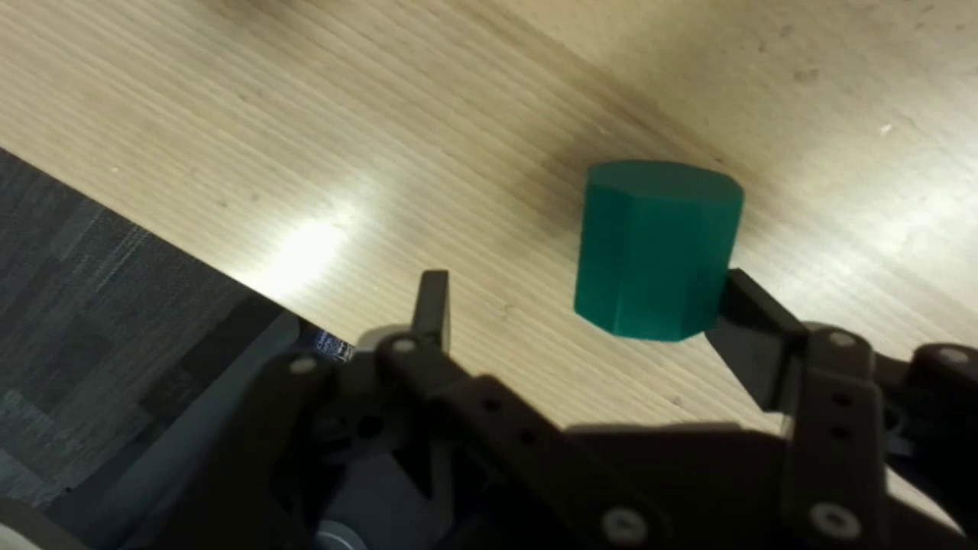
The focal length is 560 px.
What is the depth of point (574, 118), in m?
0.159
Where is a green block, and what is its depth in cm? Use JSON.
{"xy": [663, 207], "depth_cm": 12.8}
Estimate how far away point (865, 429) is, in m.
0.086
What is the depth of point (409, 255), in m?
0.186
